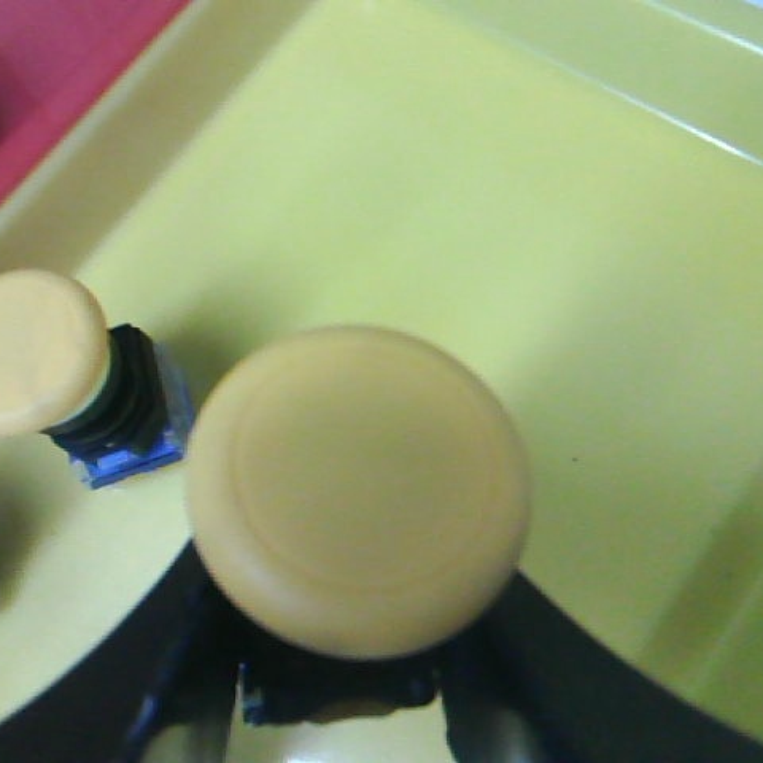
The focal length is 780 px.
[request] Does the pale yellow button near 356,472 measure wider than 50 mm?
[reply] No.
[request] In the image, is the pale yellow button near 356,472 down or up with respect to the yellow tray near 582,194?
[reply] Down.
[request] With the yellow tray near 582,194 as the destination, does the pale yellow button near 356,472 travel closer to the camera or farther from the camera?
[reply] Farther.
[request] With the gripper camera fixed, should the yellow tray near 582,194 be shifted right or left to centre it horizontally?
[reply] Left.
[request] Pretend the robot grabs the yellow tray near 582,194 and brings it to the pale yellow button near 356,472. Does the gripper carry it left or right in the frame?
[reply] Left.
